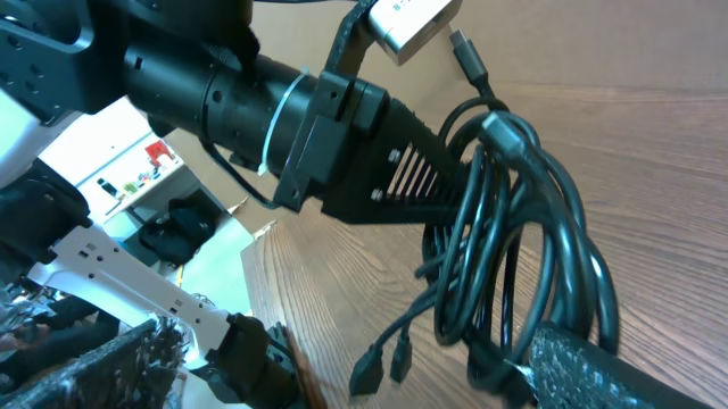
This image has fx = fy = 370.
### For alignment with the dark plug at (x=463, y=47), is a rightward move of the end effector required? Write 1 for yes and 0 for no.
1

### how far till the fingertips are even with the dark plug at (x=463, y=47)
Around 14.6 centimetres forward.

